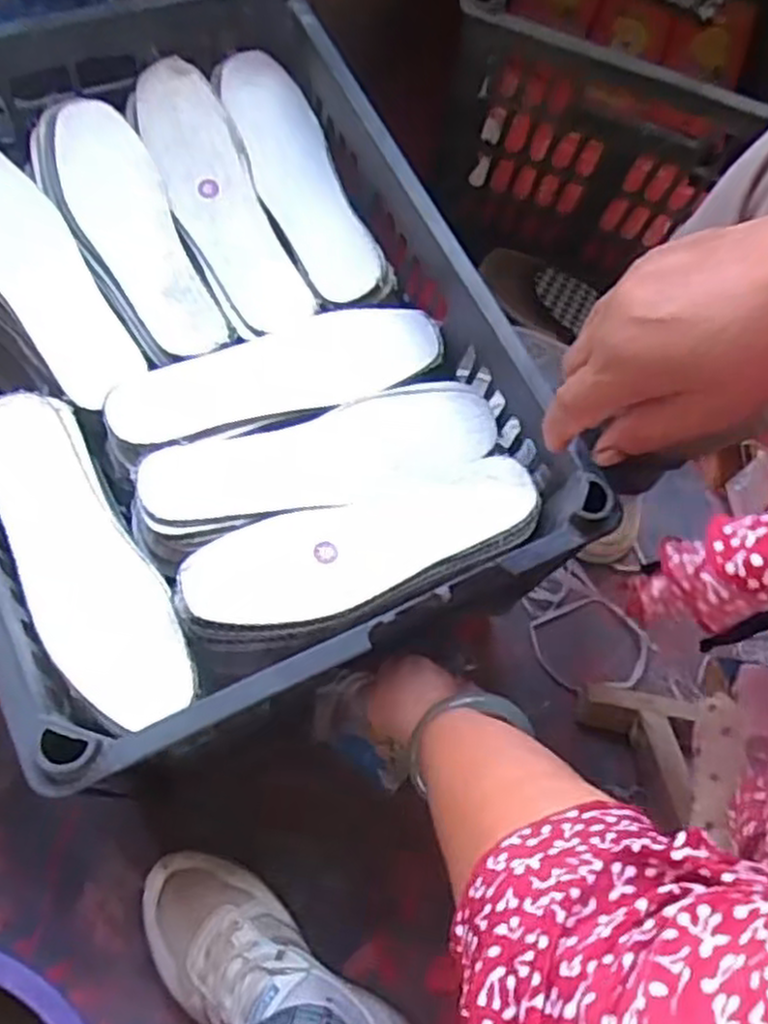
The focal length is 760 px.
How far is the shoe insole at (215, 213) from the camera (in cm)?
55.9
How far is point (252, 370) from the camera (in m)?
0.507
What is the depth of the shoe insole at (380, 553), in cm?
45.2
